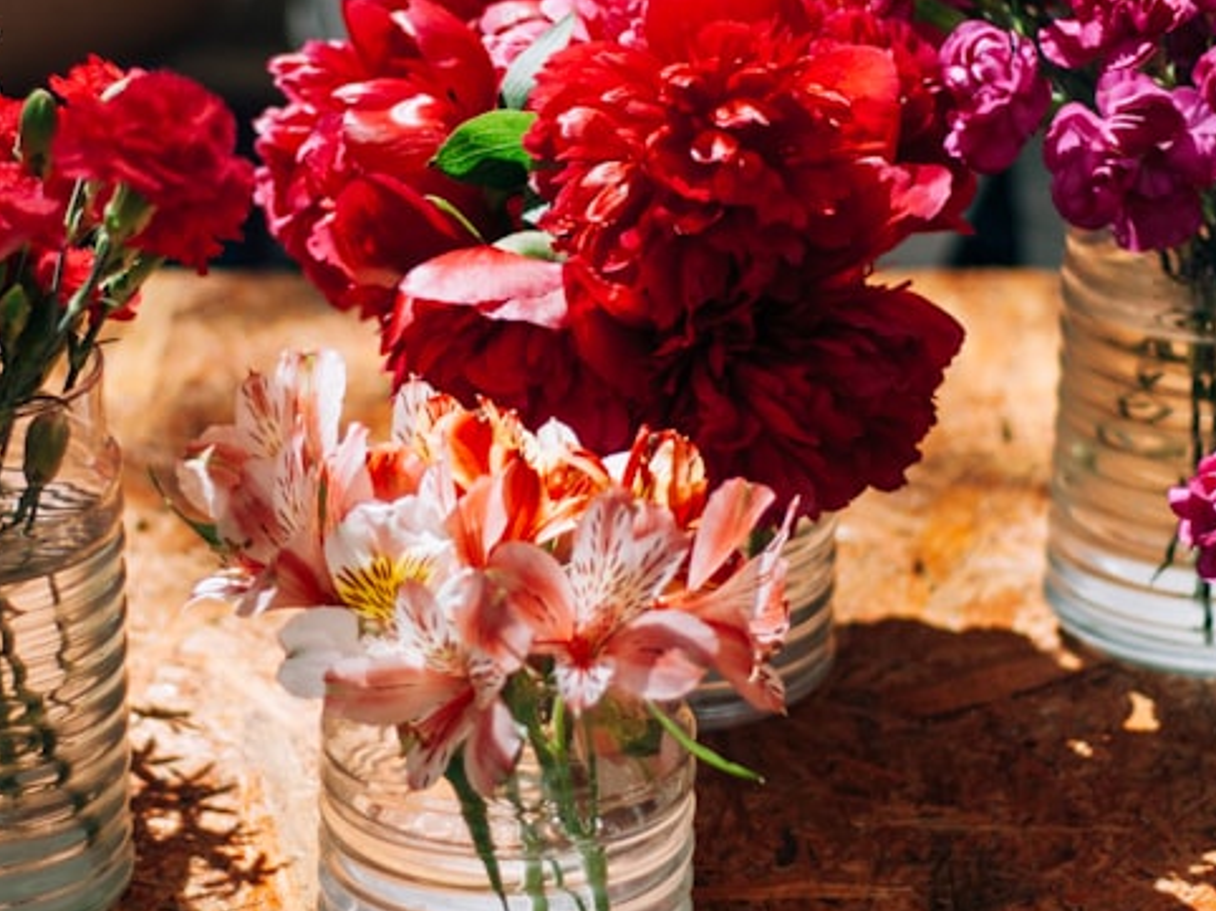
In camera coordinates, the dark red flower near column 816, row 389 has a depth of 105.8 centimetres.
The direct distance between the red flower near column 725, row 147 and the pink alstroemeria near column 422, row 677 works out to 14.5 centimetres.
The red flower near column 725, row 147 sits 103.2 centimetres from the camera.
